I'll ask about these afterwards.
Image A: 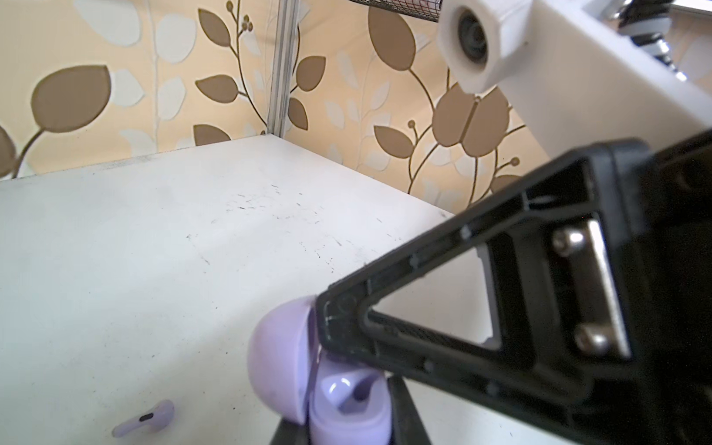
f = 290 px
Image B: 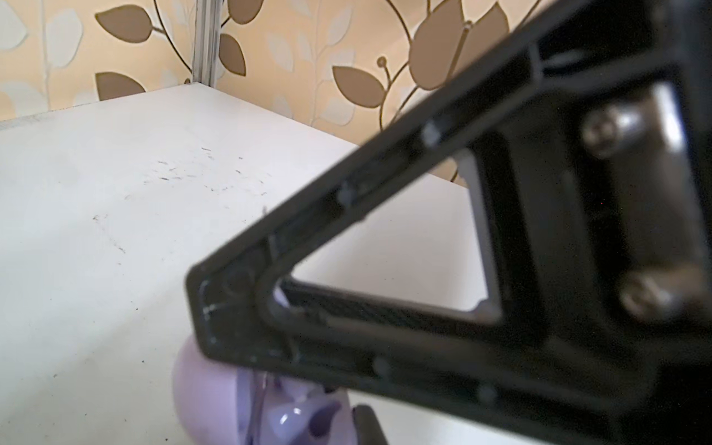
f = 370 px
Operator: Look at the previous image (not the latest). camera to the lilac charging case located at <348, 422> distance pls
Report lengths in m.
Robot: It's roughly 0.066 meters from the lens.
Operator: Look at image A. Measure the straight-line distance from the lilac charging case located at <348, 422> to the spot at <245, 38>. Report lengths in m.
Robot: Around 0.741 meters, point to point.
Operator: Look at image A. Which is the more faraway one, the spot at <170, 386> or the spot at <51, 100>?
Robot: Probably the spot at <51, 100>.
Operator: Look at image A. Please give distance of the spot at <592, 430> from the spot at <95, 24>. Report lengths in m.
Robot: I get 0.613 meters.
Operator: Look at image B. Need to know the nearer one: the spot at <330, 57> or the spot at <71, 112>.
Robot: The spot at <71, 112> is closest.
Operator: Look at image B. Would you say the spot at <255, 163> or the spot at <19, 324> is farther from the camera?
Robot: Farther: the spot at <255, 163>
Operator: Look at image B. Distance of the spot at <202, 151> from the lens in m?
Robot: Close to 0.475 meters.
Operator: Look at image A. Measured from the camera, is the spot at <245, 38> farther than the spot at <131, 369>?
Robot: yes
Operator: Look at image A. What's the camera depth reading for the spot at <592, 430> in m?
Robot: Roughly 0.063 meters from the viewpoint.
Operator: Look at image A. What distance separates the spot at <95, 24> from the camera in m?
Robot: Maybe 0.403 meters.
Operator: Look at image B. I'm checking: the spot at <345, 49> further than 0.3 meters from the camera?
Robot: yes
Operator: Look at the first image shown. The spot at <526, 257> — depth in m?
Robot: 0.082 meters or so.
